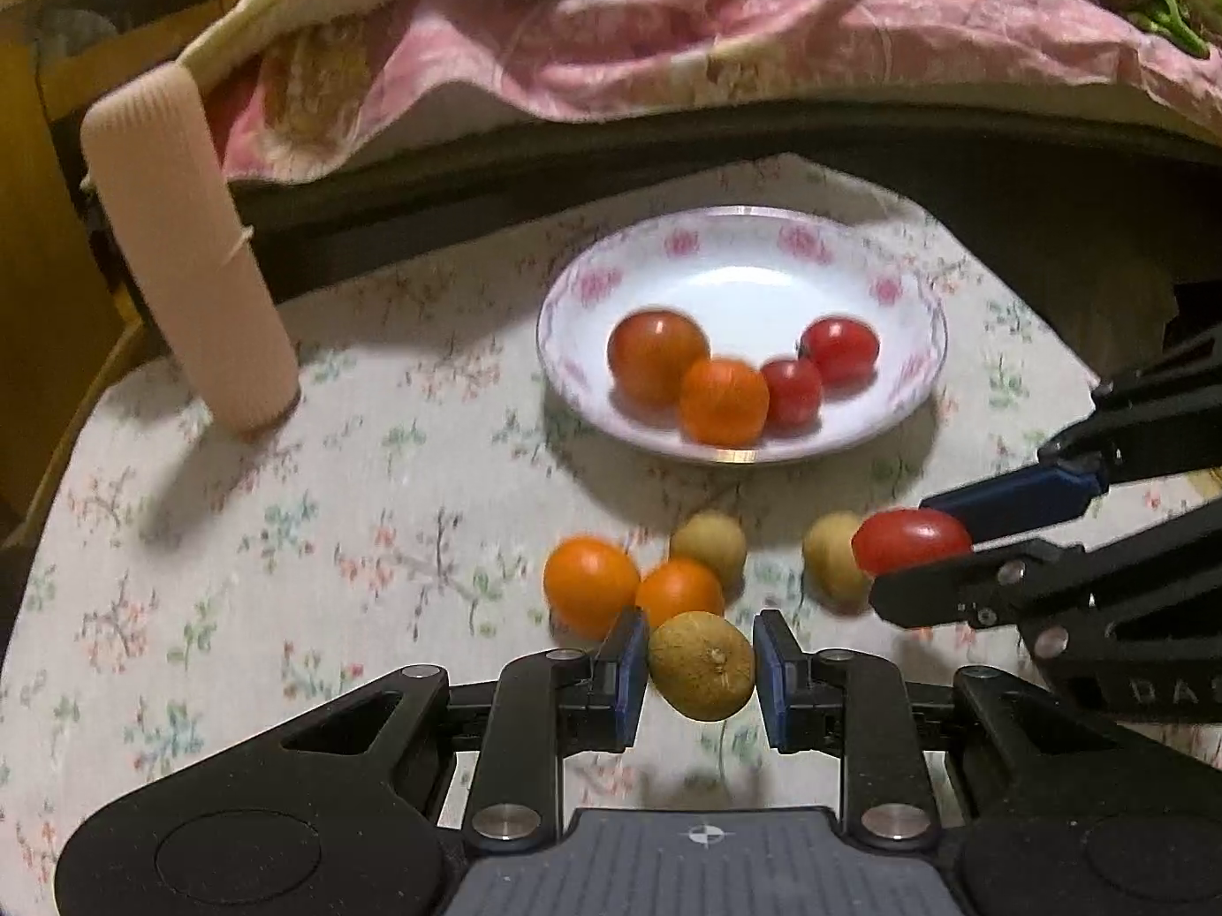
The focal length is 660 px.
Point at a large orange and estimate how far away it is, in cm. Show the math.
Location: (591, 580)
Opposite edges: (557, 617), (619, 548)
Apparent size = √((619 - 557)² + (617 - 548)²) = 93 px
Physical size ≈ 3.0 cm
Depth = focal length · physical size / apparent size = 660 · 3.0 / 93 = 21.3 cm
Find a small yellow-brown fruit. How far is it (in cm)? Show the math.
Location: (699, 656)
Opposite edges: (700, 611), (700, 721)
Apparent size = 721 - 611 = 110 px
Physical size ≈ 2.4 cm
Depth = focal length · physical size / apparent size = 660 · 2.4 / 110 = 14.4 cm
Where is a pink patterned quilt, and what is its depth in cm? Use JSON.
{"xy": [449, 22], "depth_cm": 26.1}
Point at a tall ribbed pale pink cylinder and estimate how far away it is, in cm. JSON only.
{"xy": [174, 266], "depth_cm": 20.3}
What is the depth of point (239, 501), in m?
0.25
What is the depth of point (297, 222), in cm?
31.3
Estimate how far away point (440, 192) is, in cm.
32.8
